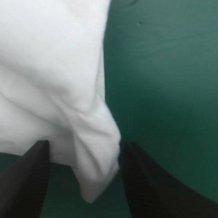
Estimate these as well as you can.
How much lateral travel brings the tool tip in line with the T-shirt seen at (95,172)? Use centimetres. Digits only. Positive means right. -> +0.5
